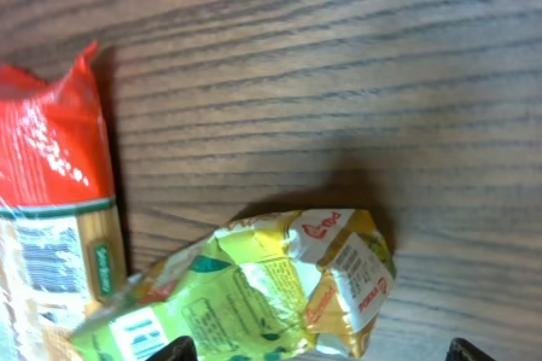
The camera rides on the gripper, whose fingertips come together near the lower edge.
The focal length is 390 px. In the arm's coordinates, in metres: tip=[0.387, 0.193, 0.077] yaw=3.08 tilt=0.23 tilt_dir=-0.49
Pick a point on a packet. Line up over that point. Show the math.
Packet: at (272, 290)
Going straight down, the gripper lands at: (337, 300)
Offset right in the image ≈ -0.023 m
Offset up in the image ≈ -0.001 m
Image right, in the arm's axes = (cos(yaw), sin(yaw)) = (cos(3.08), sin(3.08)) = (-0.998, 0.062)
Image up, in the arm's axes = (-sin(yaw), cos(yaw)) = (-0.062, -0.998)
Move = offset right × image right + offset up × image up = -0.023 × (-0.998, 0.062) + (-0.001) × (-0.062, -0.998) = (0.023, 0.000) m
Goal = tip + move = (0.387, 0.193) + (0.023, 0.000) = (0.410, 0.193) m
Distance to move = √(0.023² + 0.000²) = 0.023 m
Lined up to begin with (within 0.02 m)? 0.023 ≥ 0.02, so no
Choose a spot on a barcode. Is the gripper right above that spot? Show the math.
Barcode: at (47, 237)
Going straight down, the gripper lands at: (337, 300)
Offset right in the image ≈ -0.135 m
Offset up in the image ≈ -0.002 m
Image right, in the arm's axes = (cos(yaw), sin(yaw)) = (cos(3.08), sin(3.08)) = (-0.998, 0.062)
Image up, in the arm's axes = (-sin(yaw), cos(yaw)) = (-0.062, -0.998)
Move = offset right × image right + offset up × image up = -0.135 × (-0.998, 0.062) + (-0.002) × (-0.062, -0.998) = (0.135, -0.006) m
Goal = tip + move = (0.387, 0.193) + (0.135, -0.006) = (0.522, 0.187) m
Distance to move = √(0.135² + (-0.006)²) = 0.135 m
Lined up (within 0.02 m)? 0.135 ≥ 0.02, so no
